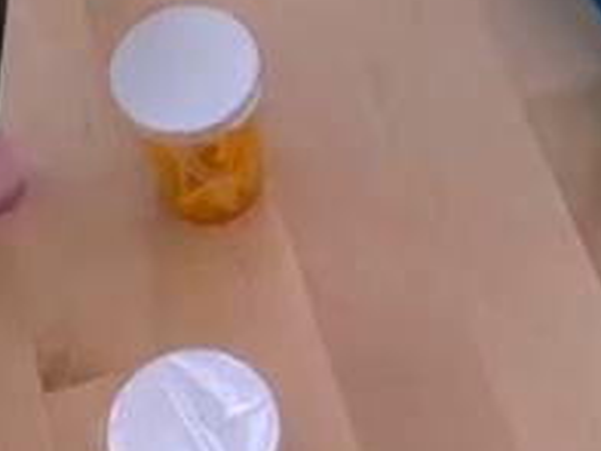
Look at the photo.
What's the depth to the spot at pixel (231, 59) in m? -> 0.306 metres
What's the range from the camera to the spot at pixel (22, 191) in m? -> 0.365 metres
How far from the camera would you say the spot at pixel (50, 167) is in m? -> 0.369 metres
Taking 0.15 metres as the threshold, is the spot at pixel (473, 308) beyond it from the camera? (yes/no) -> Yes
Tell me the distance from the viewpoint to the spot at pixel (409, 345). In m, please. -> 0.332 metres
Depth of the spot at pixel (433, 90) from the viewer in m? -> 0.377 metres
